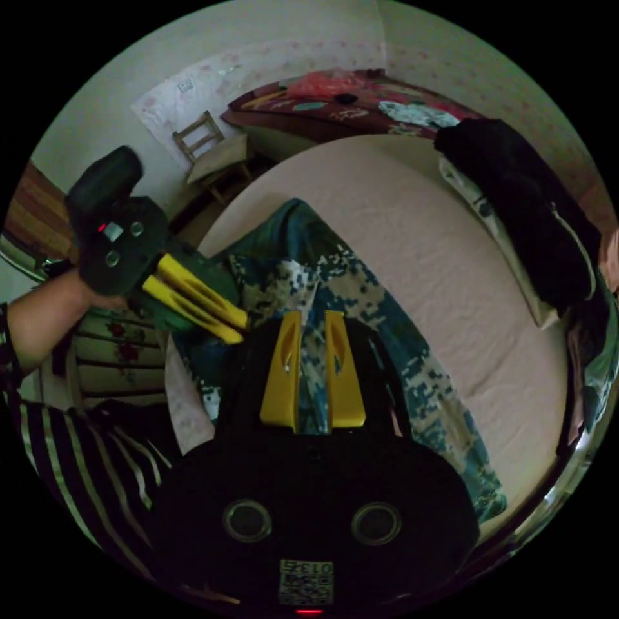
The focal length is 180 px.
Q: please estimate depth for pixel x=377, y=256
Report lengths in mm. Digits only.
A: 253
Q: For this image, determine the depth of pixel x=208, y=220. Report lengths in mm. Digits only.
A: 1485
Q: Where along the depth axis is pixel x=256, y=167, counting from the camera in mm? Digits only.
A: 1444
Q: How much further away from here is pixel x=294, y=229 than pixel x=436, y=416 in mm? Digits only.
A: 84
